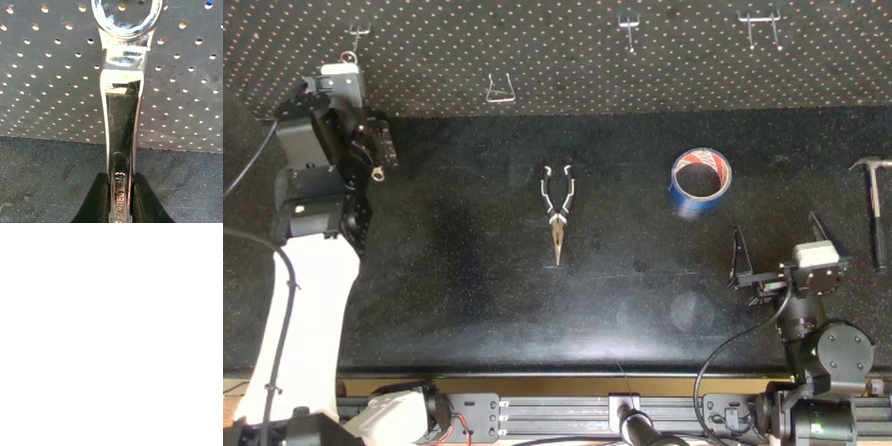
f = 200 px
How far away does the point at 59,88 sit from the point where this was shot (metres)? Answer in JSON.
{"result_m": 0.208}
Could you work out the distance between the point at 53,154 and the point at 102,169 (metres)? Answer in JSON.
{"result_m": 0.081}
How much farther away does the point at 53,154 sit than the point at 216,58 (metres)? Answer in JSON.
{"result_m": 0.162}
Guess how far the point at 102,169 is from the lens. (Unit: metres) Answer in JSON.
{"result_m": 0.288}
